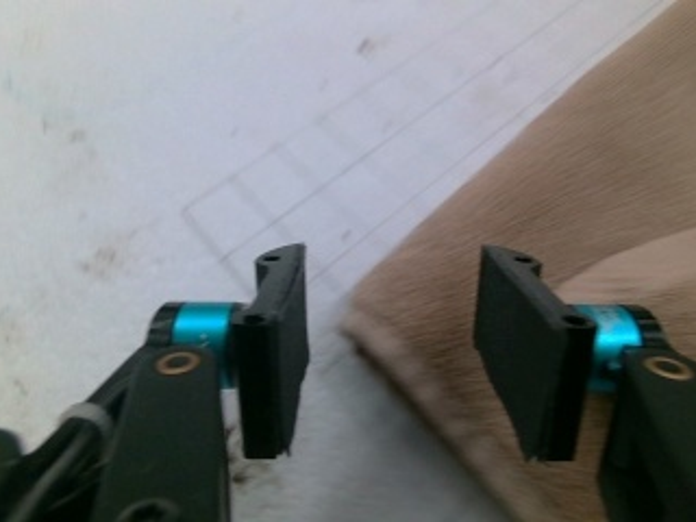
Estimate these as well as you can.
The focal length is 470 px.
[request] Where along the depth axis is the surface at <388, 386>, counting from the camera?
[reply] approx. 12.2 centimetres
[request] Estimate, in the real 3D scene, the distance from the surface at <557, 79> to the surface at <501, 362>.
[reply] approx. 14.5 centimetres
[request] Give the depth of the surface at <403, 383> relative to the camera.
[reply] approx. 11.8 centimetres
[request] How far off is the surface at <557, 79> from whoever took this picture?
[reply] approx. 18.6 centimetres
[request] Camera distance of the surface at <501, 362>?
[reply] approx. 8.8 centimetres
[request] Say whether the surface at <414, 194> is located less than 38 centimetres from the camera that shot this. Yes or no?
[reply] yes
